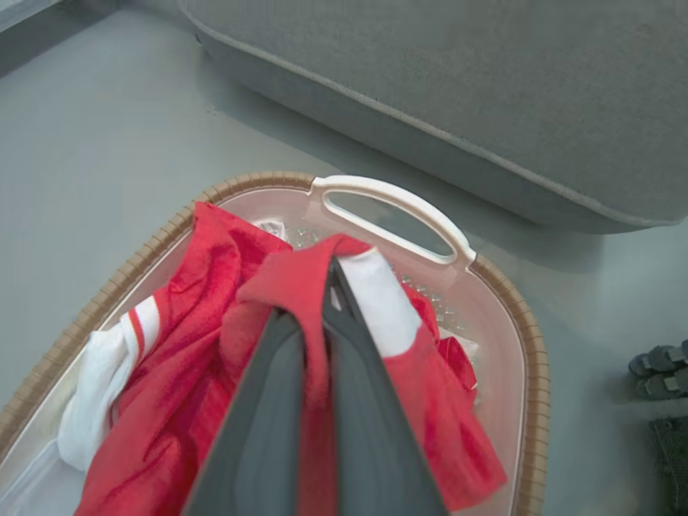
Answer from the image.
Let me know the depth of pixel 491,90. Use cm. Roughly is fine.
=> 26 centimetres, roughly.
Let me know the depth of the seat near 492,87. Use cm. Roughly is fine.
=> 26 centimetres, roughly.
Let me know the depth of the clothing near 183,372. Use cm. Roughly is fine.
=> 15 centimetres, roughly.
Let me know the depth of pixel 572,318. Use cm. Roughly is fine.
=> 36 centimetres, roughly.
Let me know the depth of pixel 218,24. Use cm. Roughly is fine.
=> 31 centimetres, roughly.
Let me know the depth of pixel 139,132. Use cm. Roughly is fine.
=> 38 centimetres, roughly.
